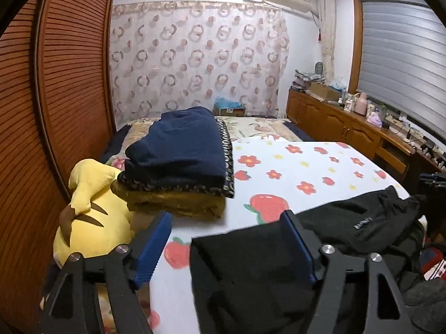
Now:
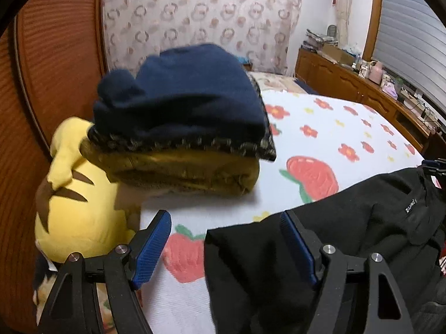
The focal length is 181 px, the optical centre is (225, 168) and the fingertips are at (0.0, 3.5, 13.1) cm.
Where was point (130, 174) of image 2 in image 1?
[146, 205]
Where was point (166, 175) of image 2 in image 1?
[168, 206]
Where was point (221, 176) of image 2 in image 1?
[201, 208]
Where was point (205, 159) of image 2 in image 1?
[191, 197]
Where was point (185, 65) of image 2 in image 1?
[180, 131]
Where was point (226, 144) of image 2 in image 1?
[202, 188]
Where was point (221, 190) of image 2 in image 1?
[201, 216]
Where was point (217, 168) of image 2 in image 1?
[198, 202]
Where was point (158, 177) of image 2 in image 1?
[163, 207]
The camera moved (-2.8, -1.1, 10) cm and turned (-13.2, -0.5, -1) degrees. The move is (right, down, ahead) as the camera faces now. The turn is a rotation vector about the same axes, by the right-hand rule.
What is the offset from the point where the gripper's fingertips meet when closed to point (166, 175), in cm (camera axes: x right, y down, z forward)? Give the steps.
In image 1: (168, 206)
Lens distortion: too large to triangulate
Estimated depth ≈ 15.0 cm
Right of the camera ≈ -5.1 cm
Down from the camera ≈ 0.5 cm
Offset = (right, down, depth) − fingertips = (-5.1, 0.5, 15.0) − (0.0, 3.5, 13.1) = (-5.1, -3.0, 1.9) cm
Between the fingers? no
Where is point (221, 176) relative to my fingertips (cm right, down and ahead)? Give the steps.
In image 1: (201, 208)
Lens distortion: small
Without the rotation = (201, 208) rotated by (13.2, 0.5, 1) degrees = (203, 165)
Parallax in x = 203 − 221 = -18 px
Pixels from centre = 203 − 225 = -22 px
Depth = (focal length × move right − pixels from centre × move ahead) ÷ parallax = (181 × (-2.8) − (-22) × 10) ÷ (-18) = (-506.8 − (-220)) ÷ (-18) = -286.8 ÷ (-18) = 15.9 cm
Right of the camera = (x − centre x) × depth ÷ focal length = (221 − 225) × 15.9 ÷ 181 = -0.4 cm
Down from the camera = (y − centre y) × depth ÷ focal length = (176 − 168) × 15.9 ÷ 181 = 0.7 cm
Offset = (right, down, depth) − fingertips = (-0.4, 0.7, 15.9) − (0.0, 3.5, 13.1) = (-0.4, -2.8, 2.8) cm
Between the fingers? no
